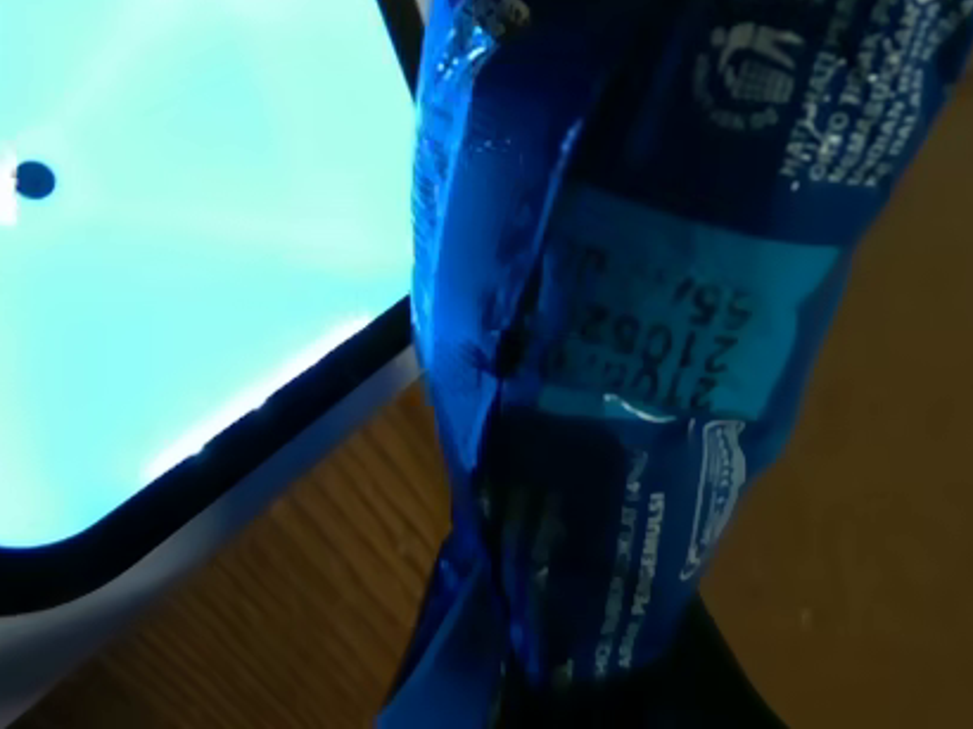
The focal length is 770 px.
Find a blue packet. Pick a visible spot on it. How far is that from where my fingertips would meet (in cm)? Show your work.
Where the fingertips would meet: at (577, 581), depth ≈ 9.5 cm
Blue packet: at (706, 27), depth ≈ 5.8 cm
Forward = object depth - fingertip depth = 5.8 - 9.5 = -3.7 cm
Right of the fingertips ≈ 1.0 cm
Down from the fingertips ≈ -5.5 cm
Distance = √(forward² + right² + down²) = √((-3.7)² + 1.0² + (-5.5)²) = 6.7 cm
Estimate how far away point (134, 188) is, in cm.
7.9
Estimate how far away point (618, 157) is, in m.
0.061
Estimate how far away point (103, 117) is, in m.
0.077
